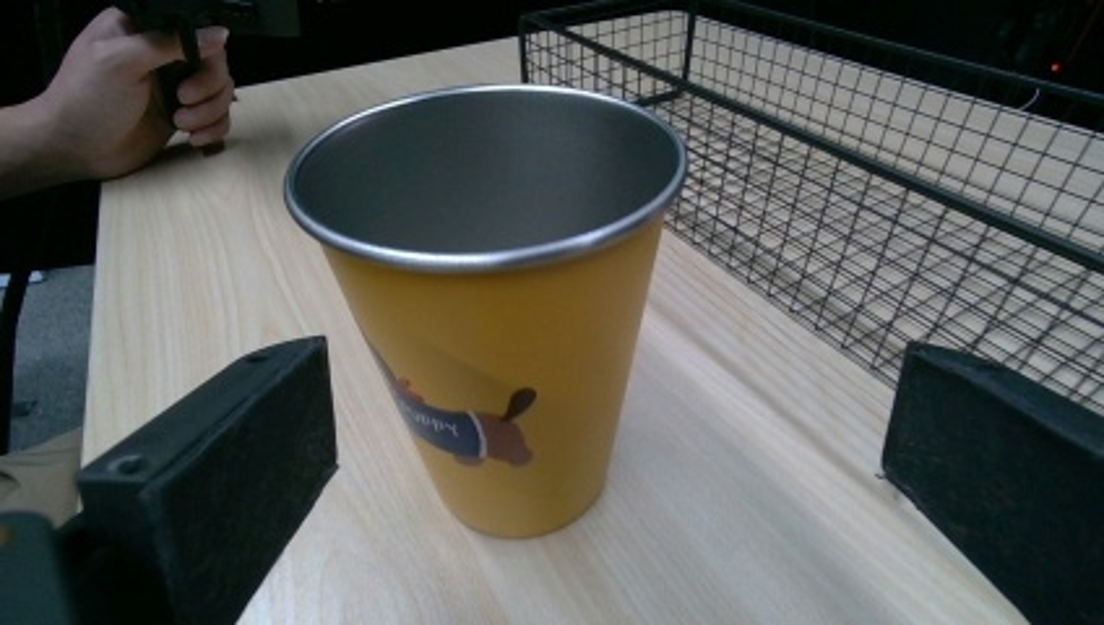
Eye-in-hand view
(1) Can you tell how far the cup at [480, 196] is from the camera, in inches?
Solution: Approximately 6.6in.
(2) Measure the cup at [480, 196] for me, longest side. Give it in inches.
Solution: Approximately 3.9in.
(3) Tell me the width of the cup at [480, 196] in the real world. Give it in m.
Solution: Approximately 0.069m.
